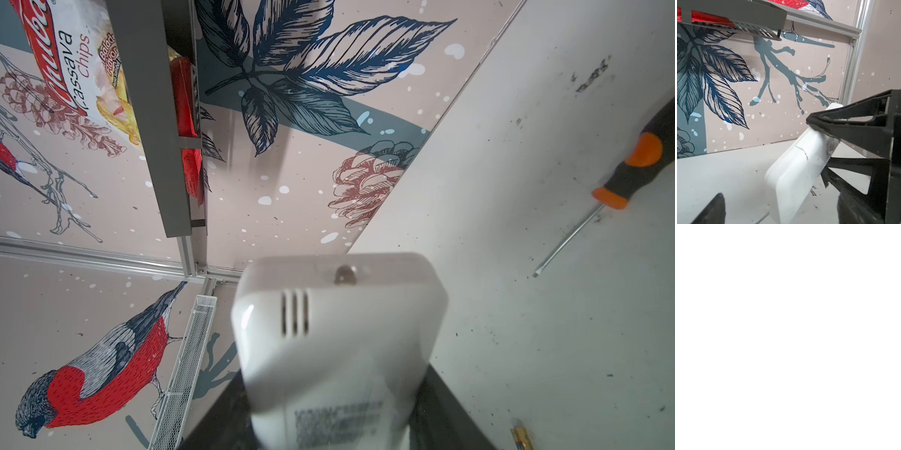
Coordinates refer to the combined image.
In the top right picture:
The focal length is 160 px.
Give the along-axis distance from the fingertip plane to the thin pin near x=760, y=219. 12.2cm
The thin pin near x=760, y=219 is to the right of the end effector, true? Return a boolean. False
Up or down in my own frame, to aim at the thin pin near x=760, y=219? Down
